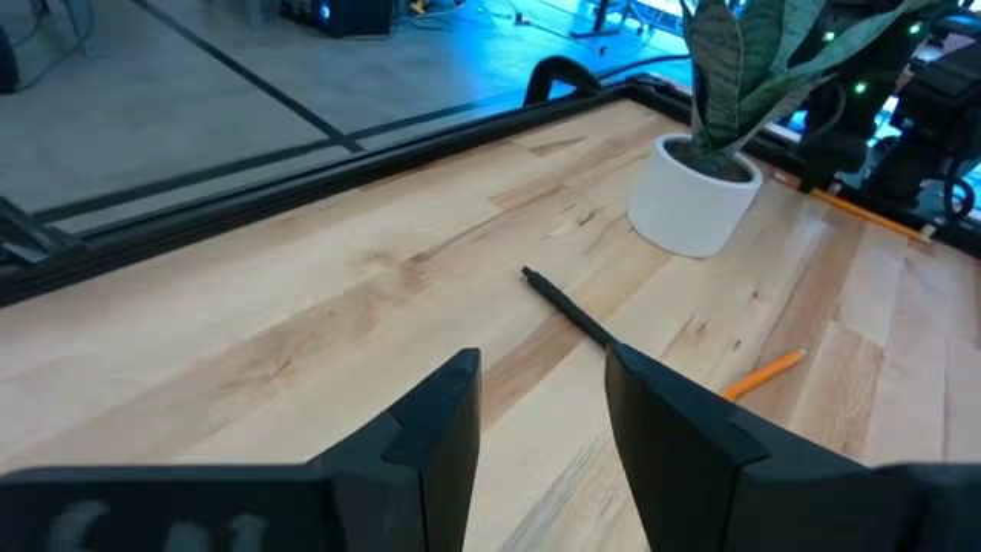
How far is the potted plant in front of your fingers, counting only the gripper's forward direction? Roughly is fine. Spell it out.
Thirty-one centimetres.
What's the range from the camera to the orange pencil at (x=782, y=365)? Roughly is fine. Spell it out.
Thirty-five centimetres.
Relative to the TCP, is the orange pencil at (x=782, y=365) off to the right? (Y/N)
Y.
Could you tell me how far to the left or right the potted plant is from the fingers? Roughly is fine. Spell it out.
Right fifteen centimetres.
